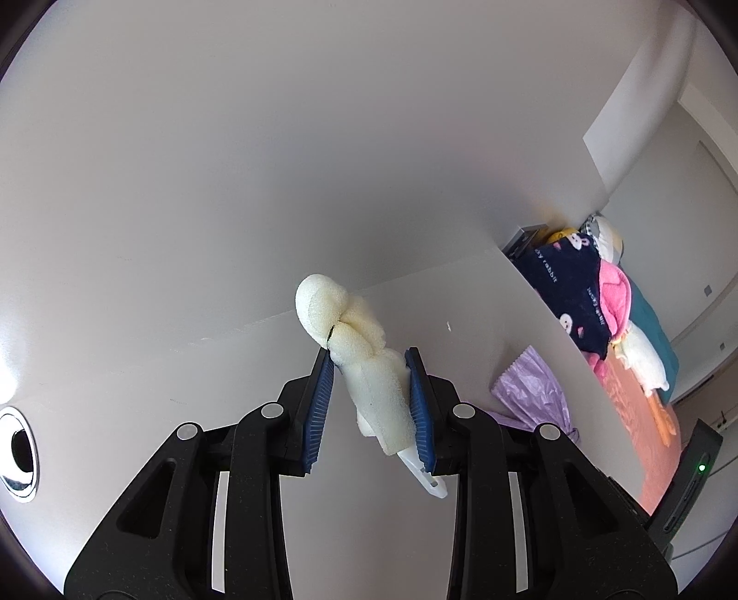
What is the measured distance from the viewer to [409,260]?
0.248 meters

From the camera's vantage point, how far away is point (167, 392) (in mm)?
127

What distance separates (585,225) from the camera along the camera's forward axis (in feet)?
4.312

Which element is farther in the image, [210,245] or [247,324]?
[247,324]

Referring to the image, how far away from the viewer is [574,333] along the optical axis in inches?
16.79

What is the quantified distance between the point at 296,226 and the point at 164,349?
0.113 m

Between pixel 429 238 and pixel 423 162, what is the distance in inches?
3.66

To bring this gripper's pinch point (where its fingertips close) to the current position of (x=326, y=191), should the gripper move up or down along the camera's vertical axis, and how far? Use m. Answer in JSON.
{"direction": "up", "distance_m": 0.083}

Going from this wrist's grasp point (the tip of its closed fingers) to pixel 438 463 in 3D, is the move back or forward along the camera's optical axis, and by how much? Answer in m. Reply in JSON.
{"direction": "back", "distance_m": 0.067}

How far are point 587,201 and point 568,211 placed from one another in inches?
12.36

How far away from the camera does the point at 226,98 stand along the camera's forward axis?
0.064 metres

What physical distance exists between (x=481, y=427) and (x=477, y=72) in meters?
0.155

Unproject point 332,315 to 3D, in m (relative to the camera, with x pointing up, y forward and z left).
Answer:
(-0.008, 0.111, 0.015)

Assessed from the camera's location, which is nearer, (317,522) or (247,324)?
(317,522)

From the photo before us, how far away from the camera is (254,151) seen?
0.088 metres

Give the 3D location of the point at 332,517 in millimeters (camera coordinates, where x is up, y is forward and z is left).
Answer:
(-125, 123, 21)

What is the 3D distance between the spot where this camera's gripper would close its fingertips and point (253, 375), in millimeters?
78

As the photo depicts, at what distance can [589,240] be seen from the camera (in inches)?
16.47

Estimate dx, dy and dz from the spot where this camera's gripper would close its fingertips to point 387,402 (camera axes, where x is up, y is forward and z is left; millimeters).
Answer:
(-6, -30, -7)

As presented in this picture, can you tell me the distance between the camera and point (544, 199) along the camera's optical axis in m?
0.357

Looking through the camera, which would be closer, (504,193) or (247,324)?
(247,324)

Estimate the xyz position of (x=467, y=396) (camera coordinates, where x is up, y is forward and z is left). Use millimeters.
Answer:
(-83, 211, -78)

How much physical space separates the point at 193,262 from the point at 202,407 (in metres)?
0.084

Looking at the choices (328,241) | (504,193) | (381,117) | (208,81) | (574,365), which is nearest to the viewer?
(208,81)

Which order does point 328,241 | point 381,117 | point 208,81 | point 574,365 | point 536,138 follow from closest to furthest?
point 208,81, point 381,117, point 328,241, point 536,138, point 574,365

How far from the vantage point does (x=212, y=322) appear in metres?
0.152
